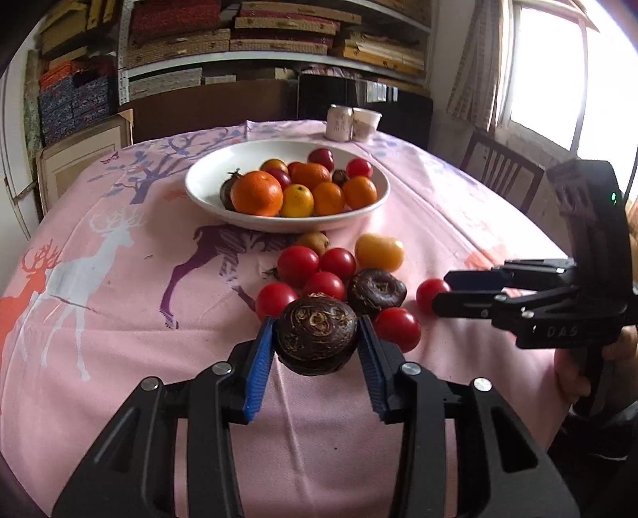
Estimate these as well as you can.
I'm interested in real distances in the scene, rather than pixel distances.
Between the spot at column 206, row 144 and the spot at column 170, row 108, the distance is 0.791 m.
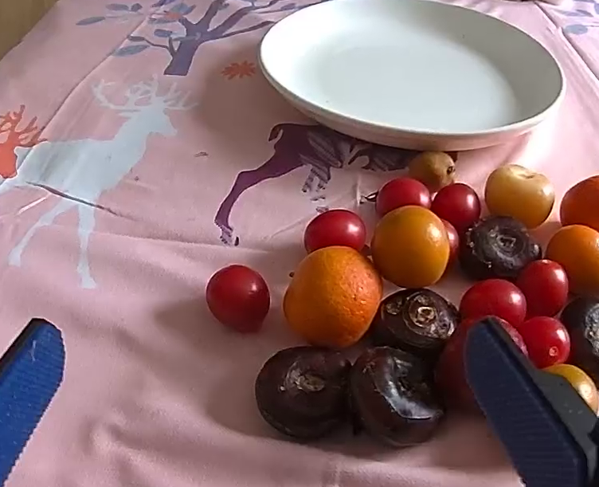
Between the spot at column 338, row 464 and the spot at column 325, row 160, the distance is 0.210 m.
